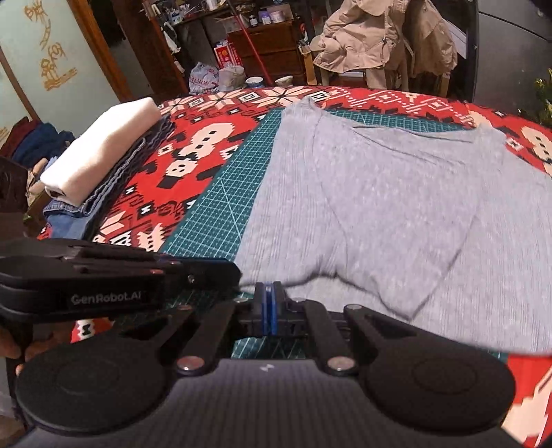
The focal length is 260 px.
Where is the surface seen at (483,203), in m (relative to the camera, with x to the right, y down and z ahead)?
(0.183, -0.019, 0.155)

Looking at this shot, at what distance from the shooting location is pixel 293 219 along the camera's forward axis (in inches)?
8.02

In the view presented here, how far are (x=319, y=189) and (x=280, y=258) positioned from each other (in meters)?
0.070

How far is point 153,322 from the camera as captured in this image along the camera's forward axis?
73 mm

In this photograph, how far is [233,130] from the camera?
0.345 m

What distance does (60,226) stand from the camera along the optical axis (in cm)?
29.5

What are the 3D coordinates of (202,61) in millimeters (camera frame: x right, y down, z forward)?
(-618, -1635, 2086)

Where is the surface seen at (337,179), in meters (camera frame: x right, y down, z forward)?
(0.063, -0.042, 0.214)

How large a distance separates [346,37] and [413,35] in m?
0.255

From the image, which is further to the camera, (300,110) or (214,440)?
(300,110)

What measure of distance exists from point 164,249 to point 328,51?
0.867 m

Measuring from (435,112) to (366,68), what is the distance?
577 millimetres

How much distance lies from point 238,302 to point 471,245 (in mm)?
168

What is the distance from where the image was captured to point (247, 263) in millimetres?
190

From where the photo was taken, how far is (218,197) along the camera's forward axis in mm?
254

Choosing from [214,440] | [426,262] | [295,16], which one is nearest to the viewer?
[214,440]

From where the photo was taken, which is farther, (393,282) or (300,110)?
(300,110)

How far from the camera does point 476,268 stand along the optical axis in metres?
0.131

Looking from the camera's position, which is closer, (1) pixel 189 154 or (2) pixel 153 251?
(2) pixel 153 251

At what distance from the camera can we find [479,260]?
0.134 metres

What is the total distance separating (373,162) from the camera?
0.214m

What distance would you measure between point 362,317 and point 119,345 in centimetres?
7.6

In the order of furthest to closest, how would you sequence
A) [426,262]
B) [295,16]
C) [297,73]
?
[297,73] → [295,16] → [426,262]
